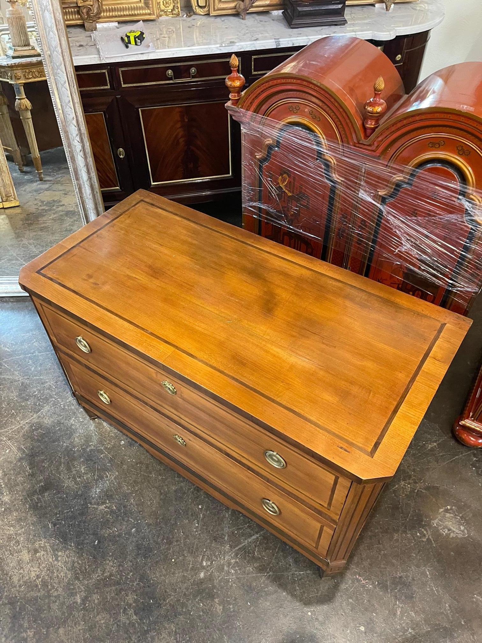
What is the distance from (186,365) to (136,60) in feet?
5.03

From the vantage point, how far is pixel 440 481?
1.68 m

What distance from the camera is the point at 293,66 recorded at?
1.38 meters

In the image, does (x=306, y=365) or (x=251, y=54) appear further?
(x=251, y=54)

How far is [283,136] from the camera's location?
1.46 m

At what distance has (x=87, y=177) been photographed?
6.55 feet

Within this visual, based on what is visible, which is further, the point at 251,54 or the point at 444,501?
the point at 251,54

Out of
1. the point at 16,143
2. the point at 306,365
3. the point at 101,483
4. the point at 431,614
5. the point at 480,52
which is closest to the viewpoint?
the point at 306,365

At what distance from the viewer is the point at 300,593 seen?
1.44m

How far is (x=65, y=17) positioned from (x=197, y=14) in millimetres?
621

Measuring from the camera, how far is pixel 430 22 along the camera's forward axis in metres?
2.22

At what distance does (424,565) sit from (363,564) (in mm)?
190

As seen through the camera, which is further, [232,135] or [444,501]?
[232,135]

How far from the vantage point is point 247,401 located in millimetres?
1112

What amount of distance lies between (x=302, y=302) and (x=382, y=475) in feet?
1.73

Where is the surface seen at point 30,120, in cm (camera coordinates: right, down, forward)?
(-87, -82, 196)

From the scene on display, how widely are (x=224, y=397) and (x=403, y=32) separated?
1956 millimetres

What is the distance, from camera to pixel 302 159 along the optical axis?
1.47 m

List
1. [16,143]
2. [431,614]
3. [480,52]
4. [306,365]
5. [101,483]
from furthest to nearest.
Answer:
[480,52] > [16,143] > [101,483] > [431,614] > [306,365]

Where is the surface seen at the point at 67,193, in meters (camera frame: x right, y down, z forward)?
(-0.77, -0.56, 2.11)

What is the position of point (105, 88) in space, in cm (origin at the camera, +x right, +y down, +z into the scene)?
(-60, -103, 211)

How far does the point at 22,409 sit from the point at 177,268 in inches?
38.0

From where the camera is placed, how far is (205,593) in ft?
4.74
